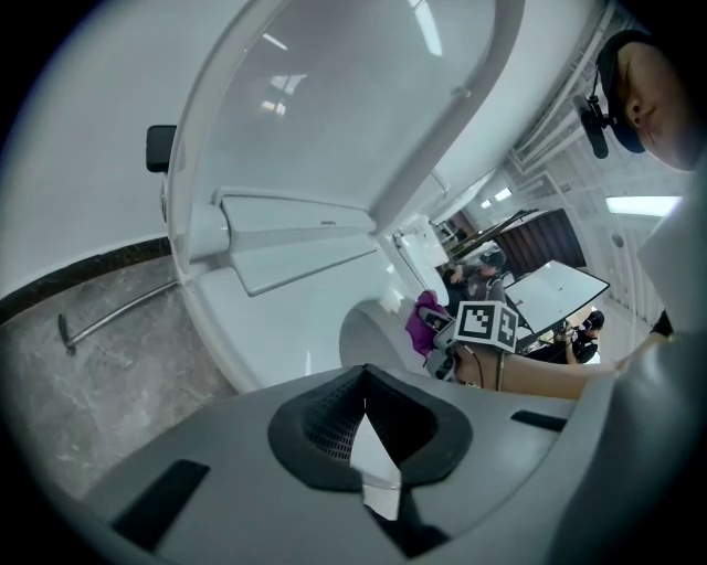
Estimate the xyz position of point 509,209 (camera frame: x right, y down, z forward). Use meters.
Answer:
(4.167, -2.037, 3.529)

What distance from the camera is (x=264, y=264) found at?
0.535 feet

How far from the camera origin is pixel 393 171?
0.315m

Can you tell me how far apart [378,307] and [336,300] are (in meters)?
0.170

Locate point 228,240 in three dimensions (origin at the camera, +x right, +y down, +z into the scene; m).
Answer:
(-0.119, -0.038, 0.125)

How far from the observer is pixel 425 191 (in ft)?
1.930

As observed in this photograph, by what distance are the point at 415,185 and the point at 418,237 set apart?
1.387m

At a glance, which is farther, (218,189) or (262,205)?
(262,205)

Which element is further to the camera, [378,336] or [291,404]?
[378,336]

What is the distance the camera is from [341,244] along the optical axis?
11.56 inches

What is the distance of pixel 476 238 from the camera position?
13.293ft

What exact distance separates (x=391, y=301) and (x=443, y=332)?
0.412ft

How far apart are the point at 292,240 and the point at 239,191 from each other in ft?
0.270

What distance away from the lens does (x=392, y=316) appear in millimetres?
380

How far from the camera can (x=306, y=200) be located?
213 millimetres

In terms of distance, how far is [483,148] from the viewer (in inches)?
51.96

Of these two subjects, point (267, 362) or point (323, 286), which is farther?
point (323, 286)
